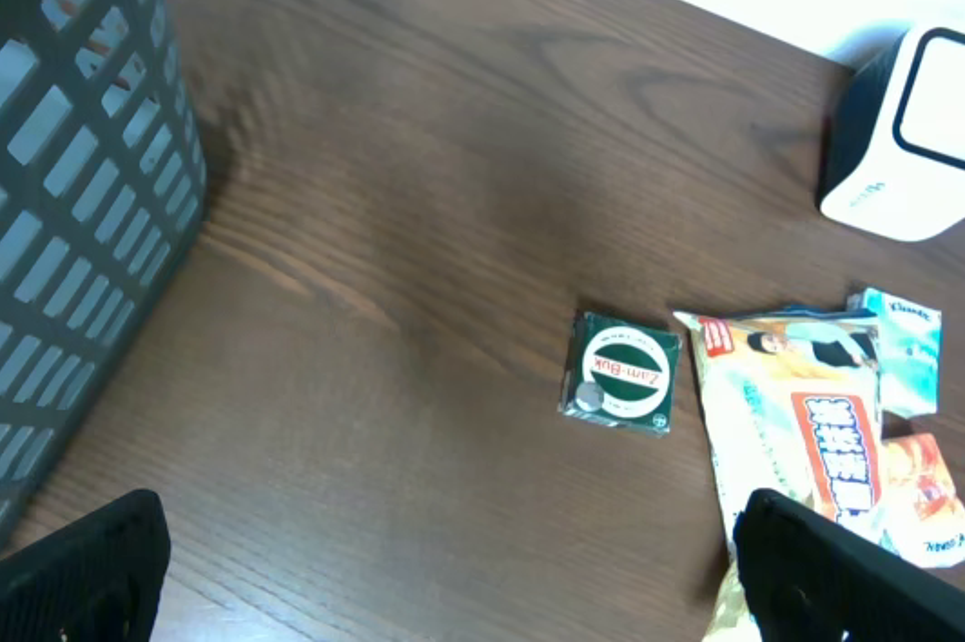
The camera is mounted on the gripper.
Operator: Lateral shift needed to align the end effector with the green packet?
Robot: Right: 0.106 metres.
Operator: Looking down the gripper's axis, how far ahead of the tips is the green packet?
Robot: About 0.242 metres.
